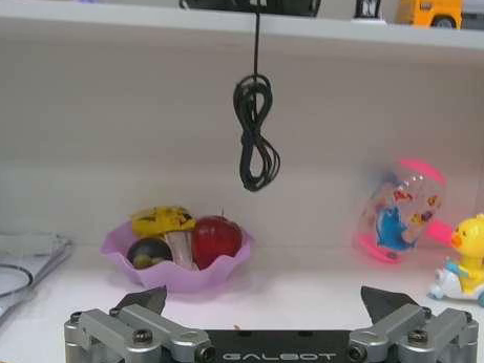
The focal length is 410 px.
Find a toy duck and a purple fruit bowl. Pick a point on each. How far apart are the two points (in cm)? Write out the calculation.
Toy duck: pixel (467, 278), depth ≈ 54.7 cm
Purple fruit bowl: pixel (167, 275), depth ≈ 51.5 cm
Offset in the image plane ≈ 39.4 cm
Depth offset = 54.7 - 51.5 = 3.2 cm
Distance = √(offset in the image plane² + depth offset²) = √(39.4² + 3.2²) = 39.5 cm
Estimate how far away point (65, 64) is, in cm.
62.6
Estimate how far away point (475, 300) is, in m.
0.565
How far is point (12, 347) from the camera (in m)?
0.420
